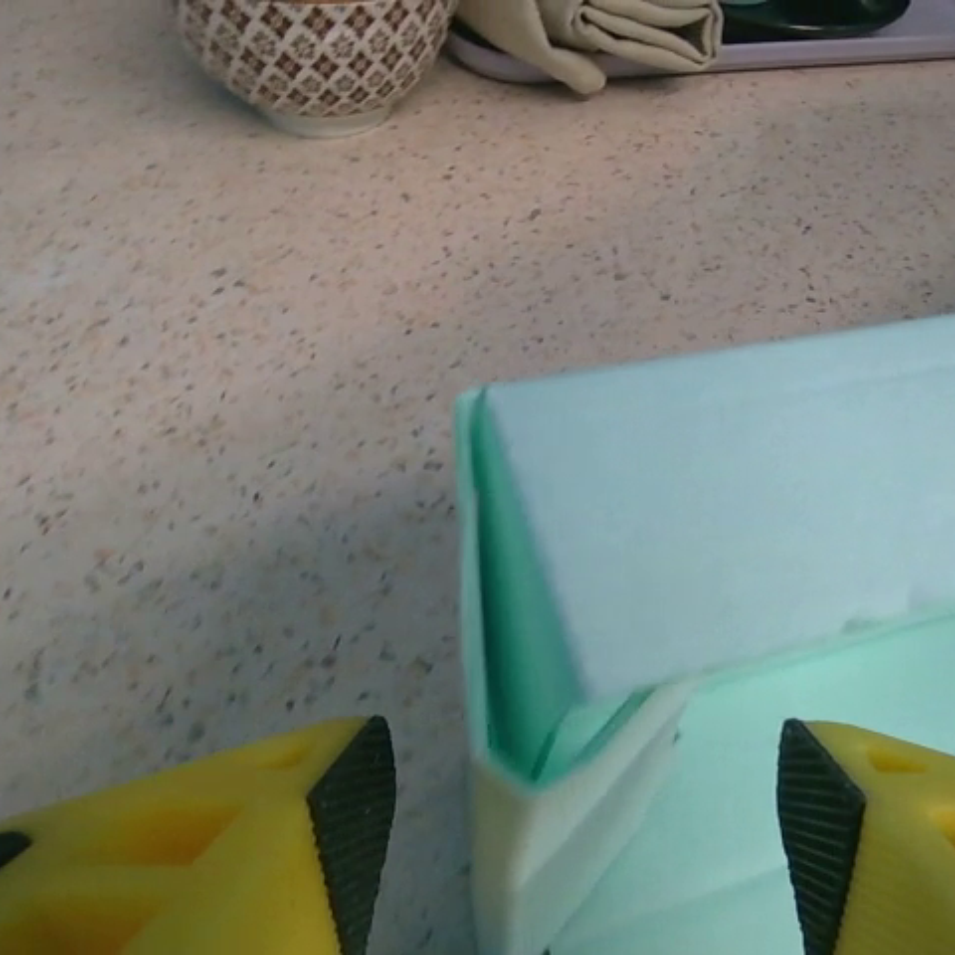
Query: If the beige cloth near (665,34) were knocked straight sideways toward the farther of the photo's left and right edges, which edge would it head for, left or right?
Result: left
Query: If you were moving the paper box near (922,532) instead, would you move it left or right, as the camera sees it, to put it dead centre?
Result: left
